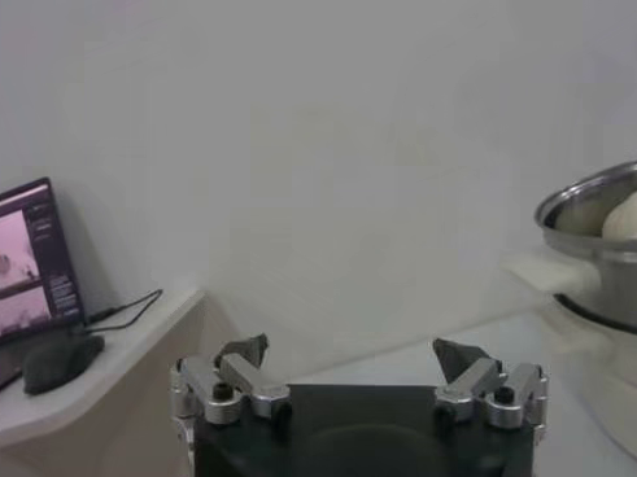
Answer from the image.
From the camera, how far is the surface at x=349, y=126? In cm, please. Roughly is fine. Reply in plain English.
=> It's 65cm away.
I need the actual distance from the surface at x=241, y=206 to the surface at x=339, y=288, not the on-screen one. In cm, please. Roughly is fine. Reply in plain English.
=> My estimate is 21cm.
So how far away from us is the surface at x=339, y=288 in this picture? In cm, please. Roughly is fine. Reply in plain English.
=> Close to 70cm.
Find the depth of the surface at x=516, y=145. In cm, please. Roughly is fine. Reply in plain English.
=> The depth is 62cm.
